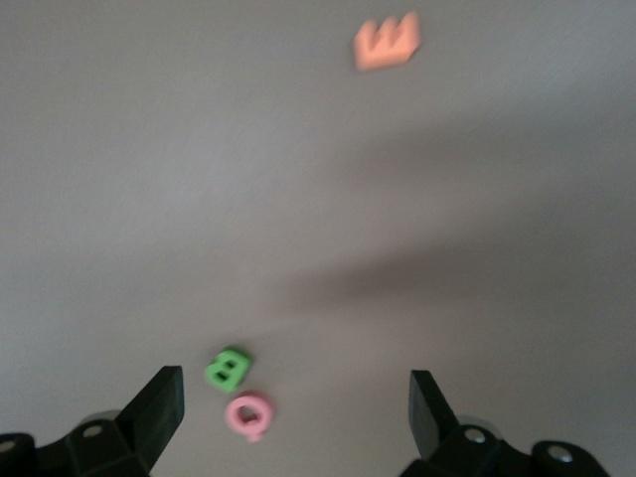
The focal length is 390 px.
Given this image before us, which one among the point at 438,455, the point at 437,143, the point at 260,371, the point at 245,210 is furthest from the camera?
the point at 260,371

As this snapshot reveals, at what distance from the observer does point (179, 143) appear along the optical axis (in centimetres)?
25.9

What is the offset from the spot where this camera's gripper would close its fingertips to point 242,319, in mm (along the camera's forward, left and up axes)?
(119, 47, 6)

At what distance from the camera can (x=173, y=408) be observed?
14.1 cm

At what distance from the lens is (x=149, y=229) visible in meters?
0.275

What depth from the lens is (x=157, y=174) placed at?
0.871 feet

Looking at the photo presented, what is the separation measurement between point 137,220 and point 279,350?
0.140m

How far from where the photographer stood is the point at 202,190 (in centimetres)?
26.5

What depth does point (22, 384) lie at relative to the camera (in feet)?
1.031

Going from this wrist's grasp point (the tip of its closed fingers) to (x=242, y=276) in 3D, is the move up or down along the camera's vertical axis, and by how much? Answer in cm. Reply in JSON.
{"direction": "up", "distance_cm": 3.8}

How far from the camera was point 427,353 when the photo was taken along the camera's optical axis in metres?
0.276

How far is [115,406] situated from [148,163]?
0.200 meters

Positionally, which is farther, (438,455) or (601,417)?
(601,417)

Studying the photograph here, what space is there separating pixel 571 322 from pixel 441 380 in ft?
0.318

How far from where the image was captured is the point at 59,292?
29.3 cm

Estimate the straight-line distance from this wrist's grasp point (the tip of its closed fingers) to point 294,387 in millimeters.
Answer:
136

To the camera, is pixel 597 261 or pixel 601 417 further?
pixel 601 417

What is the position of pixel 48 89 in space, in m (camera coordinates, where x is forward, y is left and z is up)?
(0.260, 0.186, 0.104)

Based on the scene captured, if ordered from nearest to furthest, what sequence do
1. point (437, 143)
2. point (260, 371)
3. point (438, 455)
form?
1. point (438, 455)
2. point (437, 143)
3. point (260, 371)

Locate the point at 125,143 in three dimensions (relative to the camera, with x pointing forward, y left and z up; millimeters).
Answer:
(263, 134, 68)

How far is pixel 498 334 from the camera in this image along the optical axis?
10.54 inches

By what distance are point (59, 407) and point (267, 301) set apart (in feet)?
0.674

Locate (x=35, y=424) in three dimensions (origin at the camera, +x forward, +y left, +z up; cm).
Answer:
(32.2, 24.1, -15.3)

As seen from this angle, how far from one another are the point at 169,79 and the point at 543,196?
0.254 meters

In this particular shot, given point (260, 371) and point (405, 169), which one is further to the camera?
point (260, 371)

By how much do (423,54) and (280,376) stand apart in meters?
0.242

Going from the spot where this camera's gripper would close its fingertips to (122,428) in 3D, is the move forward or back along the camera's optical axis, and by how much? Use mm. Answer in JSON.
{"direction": "back", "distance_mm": 52}
